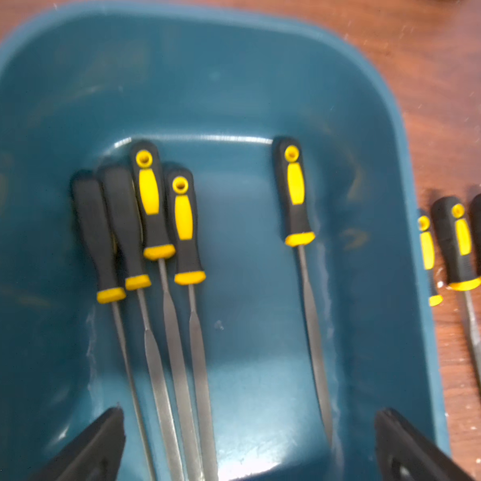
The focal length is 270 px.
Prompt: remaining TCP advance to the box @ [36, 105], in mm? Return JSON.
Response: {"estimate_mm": 57}

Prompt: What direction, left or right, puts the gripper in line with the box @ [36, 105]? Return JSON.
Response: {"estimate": "left"}

